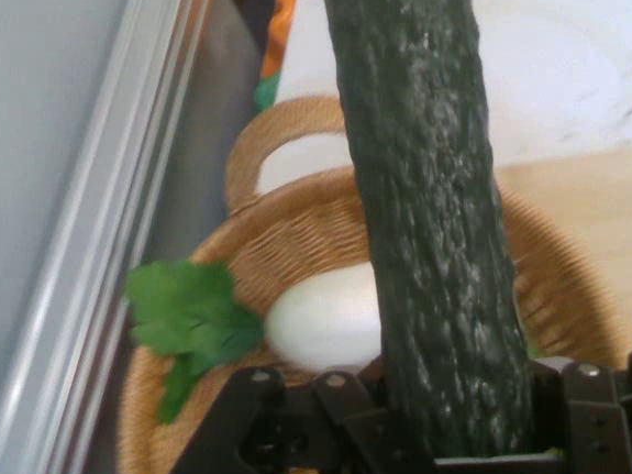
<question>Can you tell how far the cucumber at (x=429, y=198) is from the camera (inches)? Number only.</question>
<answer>5.3</answer>
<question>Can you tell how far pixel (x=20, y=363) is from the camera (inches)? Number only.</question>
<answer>21.4</answer>
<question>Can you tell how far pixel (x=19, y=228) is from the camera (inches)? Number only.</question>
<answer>22.1</answer>
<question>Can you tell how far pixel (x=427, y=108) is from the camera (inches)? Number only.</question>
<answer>5.3</answer>
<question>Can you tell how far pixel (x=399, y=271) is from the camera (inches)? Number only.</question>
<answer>5.4</answer>
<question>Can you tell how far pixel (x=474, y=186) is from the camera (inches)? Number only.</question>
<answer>5.4</answer>
